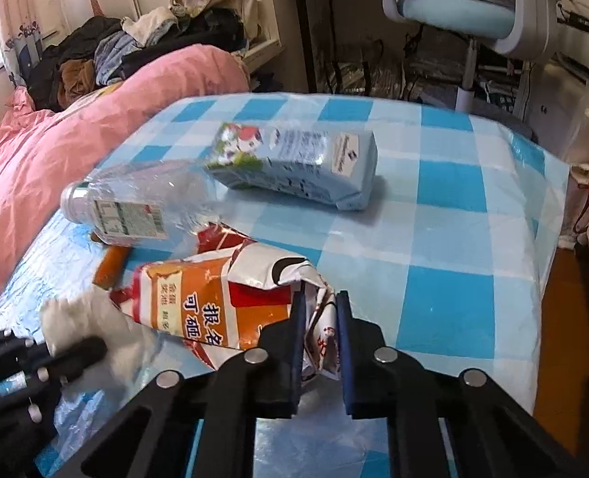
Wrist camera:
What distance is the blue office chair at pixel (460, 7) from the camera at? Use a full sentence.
From where the picture was taken, the blue office chair at pixel (460, 7) is about 33.7 cm away.
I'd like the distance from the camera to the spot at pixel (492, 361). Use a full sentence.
Along the camera's viewing axis, the spot at pixel (492, 361) is 11.3 cm out.
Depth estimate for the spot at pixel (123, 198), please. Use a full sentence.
The z-distance from the camera to the spot at pixel (123, 198) is 16.9 cm.
